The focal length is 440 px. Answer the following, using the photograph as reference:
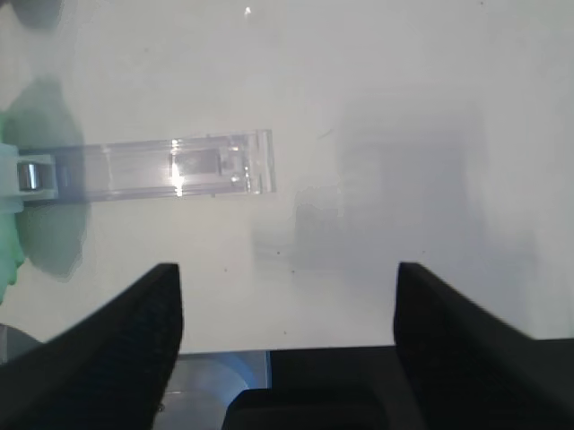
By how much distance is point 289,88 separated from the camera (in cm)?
26.2

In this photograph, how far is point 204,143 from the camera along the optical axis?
26.3 cm

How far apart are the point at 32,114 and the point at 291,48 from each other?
6.24 inches

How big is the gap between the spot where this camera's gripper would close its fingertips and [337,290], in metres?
0.151

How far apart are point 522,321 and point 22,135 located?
12.63 inches

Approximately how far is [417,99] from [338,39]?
0.194 ft

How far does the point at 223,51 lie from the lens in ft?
0.854

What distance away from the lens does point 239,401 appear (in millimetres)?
289

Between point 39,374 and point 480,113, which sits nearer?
point 39,374

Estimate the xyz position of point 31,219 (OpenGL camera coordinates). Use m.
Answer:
(-0.154, -0.011, -0.265)

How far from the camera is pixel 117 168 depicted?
0.865 ft

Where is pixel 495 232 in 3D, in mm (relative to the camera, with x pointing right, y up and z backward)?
(125, -19, -267)

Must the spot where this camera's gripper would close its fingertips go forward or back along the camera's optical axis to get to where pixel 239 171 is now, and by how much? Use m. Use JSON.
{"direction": "forward", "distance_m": 0.142}

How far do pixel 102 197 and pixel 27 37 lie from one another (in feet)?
0.339

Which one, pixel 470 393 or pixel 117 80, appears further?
pixel 117 80

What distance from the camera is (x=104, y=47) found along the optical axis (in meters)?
0.260

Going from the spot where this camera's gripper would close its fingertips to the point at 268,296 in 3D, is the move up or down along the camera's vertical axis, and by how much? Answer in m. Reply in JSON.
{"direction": "down", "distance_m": 0.033}

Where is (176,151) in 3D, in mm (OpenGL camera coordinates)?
(-68, 30, -263)

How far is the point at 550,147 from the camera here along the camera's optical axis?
26.5cm

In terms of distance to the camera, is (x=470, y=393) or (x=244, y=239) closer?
(x=470, y=393)

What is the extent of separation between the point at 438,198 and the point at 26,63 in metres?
0.258

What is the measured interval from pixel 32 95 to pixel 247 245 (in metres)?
0.155

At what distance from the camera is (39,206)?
0.867 feet

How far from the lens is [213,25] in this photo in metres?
0.259

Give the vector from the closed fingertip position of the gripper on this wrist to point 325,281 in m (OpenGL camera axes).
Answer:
(0.022, -0.024, -0.145)
